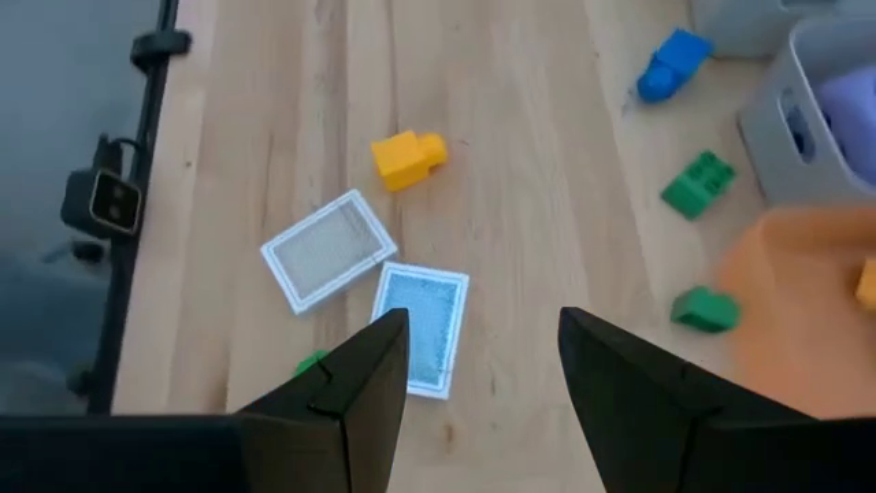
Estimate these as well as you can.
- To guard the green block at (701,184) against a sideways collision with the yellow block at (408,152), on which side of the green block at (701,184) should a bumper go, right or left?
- Left.
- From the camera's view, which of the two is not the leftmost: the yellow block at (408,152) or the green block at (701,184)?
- The green block.
